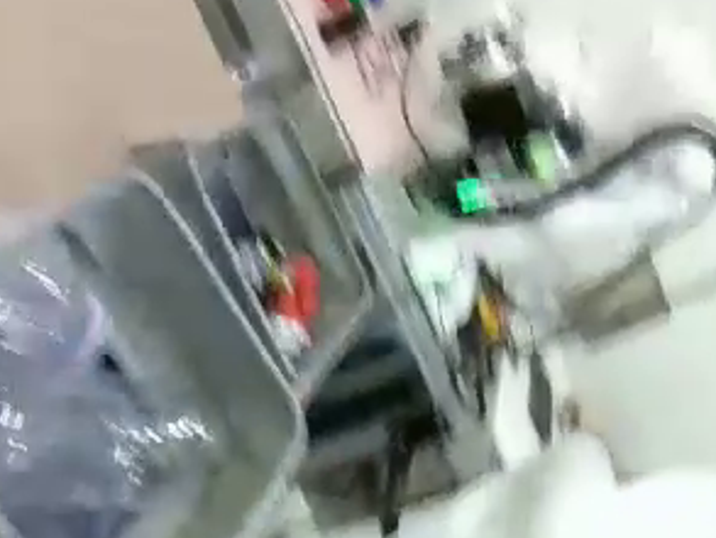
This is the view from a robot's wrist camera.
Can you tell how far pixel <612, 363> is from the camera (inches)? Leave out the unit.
131
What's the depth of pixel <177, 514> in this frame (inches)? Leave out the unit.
23
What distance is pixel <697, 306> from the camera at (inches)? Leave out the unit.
126
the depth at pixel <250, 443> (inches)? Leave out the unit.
25
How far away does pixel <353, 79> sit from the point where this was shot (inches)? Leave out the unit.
82
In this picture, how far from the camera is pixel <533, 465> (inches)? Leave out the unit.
36
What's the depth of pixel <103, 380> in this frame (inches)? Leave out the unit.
24
